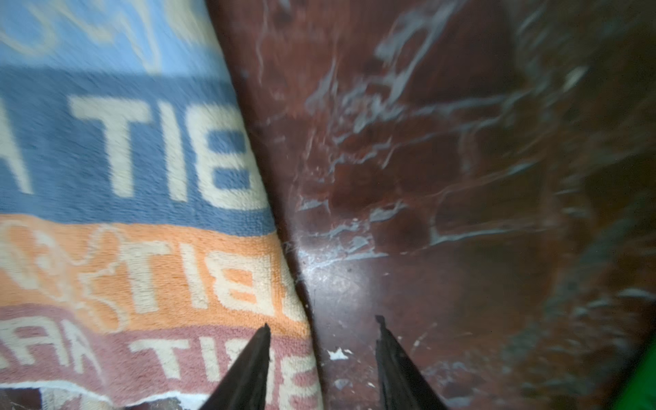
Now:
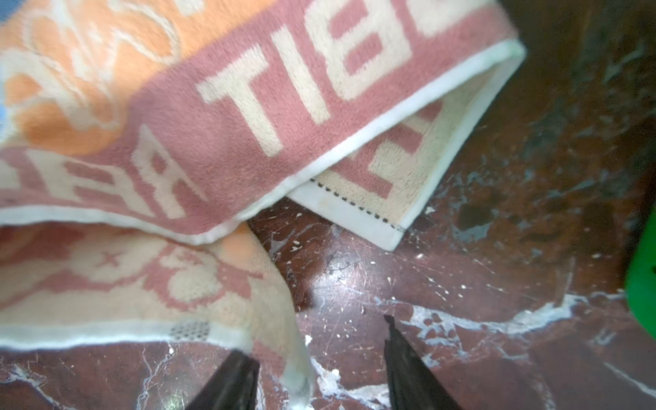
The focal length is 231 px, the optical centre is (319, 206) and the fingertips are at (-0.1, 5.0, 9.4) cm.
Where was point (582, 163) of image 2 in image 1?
[551, 368]
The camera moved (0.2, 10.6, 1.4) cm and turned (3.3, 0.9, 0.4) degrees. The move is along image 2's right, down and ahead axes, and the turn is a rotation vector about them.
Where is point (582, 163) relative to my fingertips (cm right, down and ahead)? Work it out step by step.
Same point in image 1: (551, 368)
Lens distortion: small
Corrected for the turn = (551, 368) rotated by (-3.3, -0.9, -0.4) degrees = (555, 384)
Disparity in y = 384 - 163 = 221 px
Pixels from centre = 384 - 206 = 178 px
Depth = (focal length * move down - pixels from centre * move ahead) / disparity = (231 * 10.6 - 178 * 1.4) / 221 = (2448.6 - 249.2) / 221 = 2199.4 / 221 = 10.0 cm
Right of the camera ≈ 11.4 cm
Down from the camera ≈ -1.7 cm
From the fingertips = (right, down, depth) - fingertips = (11.4, -1.7, 10.0) - (-0.1, 5.0, 9.4) = (11.5, -6.7, 0.6) cm
Is that point where the fingertips would close? no
